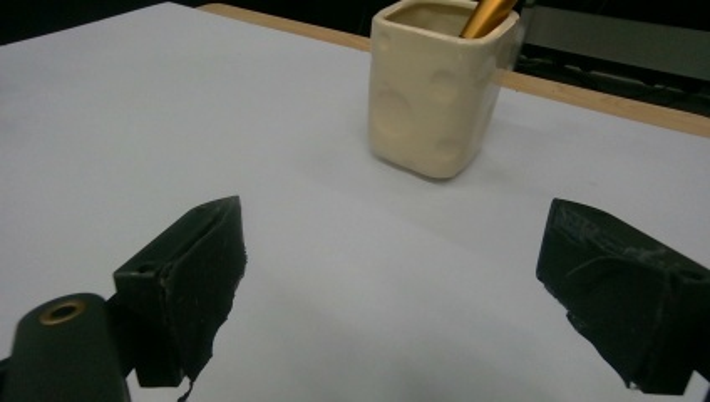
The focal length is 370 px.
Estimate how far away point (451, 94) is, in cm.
22.4
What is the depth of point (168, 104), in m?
0.366
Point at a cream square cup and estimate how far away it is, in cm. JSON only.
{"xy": [434, 69], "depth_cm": 22.0}
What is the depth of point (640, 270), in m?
0.065
